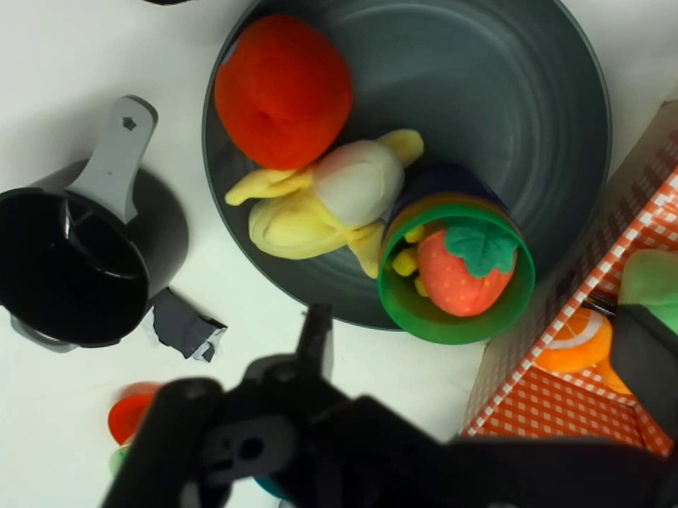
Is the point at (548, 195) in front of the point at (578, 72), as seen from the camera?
No.

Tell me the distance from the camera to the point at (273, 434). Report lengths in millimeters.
114 mm.

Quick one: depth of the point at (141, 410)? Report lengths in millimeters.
502 mm.

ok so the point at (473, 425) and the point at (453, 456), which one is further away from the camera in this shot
The point at (473, 425).

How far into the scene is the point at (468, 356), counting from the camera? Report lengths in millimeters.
426 mm.

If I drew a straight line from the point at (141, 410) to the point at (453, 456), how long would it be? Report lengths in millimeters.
481 mm.

